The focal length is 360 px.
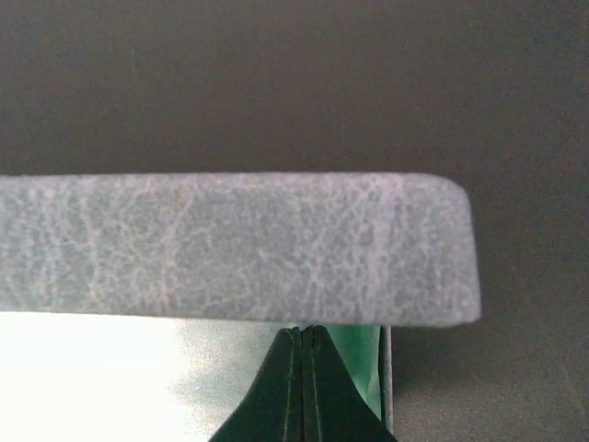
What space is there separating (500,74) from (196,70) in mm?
107

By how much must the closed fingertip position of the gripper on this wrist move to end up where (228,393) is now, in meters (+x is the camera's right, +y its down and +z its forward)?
(-0.023, 0.021, 0.019)

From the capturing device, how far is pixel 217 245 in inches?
1.57

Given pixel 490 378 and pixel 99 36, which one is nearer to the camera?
pixel 490 378

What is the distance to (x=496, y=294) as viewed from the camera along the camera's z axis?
0.112 metres

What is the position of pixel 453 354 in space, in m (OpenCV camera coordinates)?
(0.051, 0.041, 0.112)

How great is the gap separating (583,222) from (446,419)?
0.246ft

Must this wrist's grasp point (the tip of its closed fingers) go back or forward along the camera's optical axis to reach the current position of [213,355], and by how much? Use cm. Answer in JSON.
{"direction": "forward", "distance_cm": 1.9}

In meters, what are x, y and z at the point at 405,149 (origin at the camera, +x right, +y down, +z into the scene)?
(0.039, -0.024, 0.121)

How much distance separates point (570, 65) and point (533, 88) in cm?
1.4

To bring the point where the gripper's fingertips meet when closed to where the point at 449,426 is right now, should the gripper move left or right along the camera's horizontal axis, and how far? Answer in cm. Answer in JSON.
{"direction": "right", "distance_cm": 4.6}

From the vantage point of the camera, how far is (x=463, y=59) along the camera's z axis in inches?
4.80

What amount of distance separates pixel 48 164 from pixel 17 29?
0.059m

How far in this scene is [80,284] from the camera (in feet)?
0.135

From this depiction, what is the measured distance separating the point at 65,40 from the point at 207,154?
0.077m

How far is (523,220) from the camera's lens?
11.4 cm

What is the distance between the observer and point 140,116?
134mm

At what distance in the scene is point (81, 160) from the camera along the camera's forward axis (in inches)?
5.29

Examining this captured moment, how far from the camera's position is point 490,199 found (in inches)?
4.56

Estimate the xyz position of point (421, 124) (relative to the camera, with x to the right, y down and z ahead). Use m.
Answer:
(0.044, -0.033, 0.121)

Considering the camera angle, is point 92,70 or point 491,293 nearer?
point 491,293

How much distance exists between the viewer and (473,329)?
0.112 meters

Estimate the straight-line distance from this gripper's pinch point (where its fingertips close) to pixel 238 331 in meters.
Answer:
0.028

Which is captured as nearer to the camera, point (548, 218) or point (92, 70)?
point (548, 218)

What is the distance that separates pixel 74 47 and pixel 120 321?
0.108 metres
